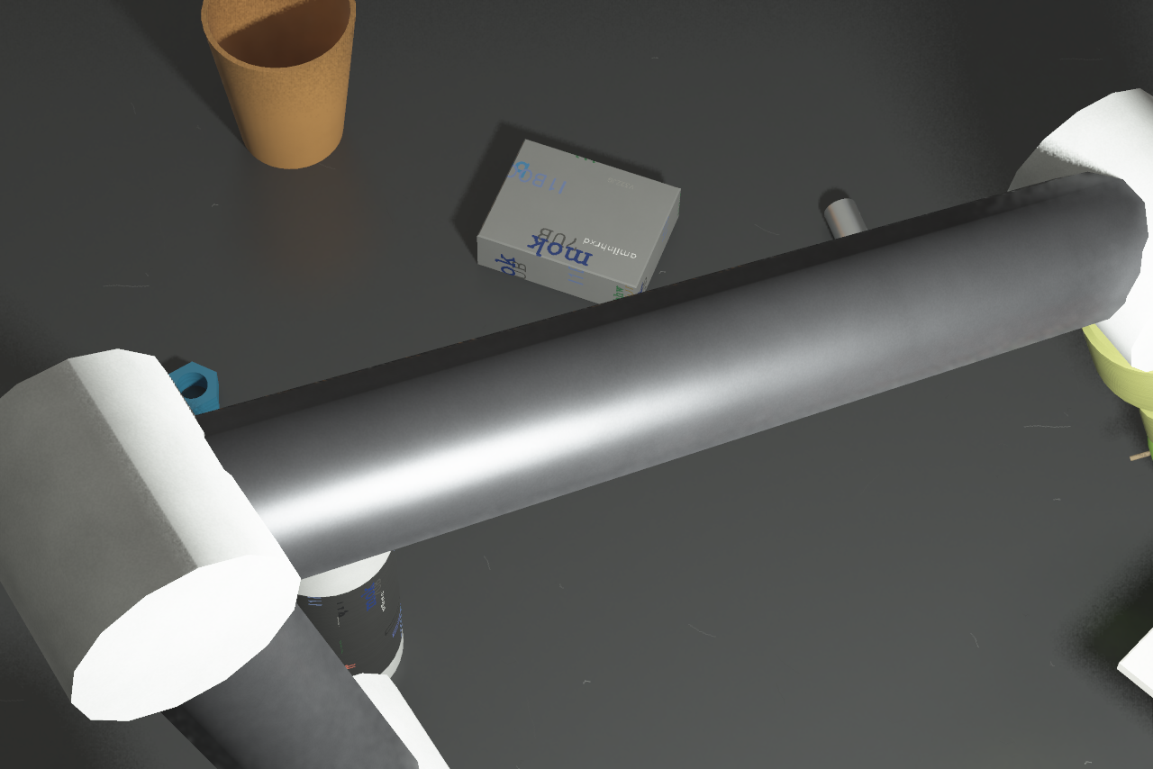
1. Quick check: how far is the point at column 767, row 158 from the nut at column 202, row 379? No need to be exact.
about 0.3m
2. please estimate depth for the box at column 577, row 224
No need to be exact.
about 1.5m
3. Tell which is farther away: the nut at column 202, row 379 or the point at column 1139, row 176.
the nut at column 202, row 379
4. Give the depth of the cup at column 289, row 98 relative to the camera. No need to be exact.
about 1.5m
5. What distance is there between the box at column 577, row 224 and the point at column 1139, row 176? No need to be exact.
about 0.5m
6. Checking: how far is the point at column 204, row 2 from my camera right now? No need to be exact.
about 1.5m
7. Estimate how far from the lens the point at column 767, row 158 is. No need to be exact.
about 1.5m
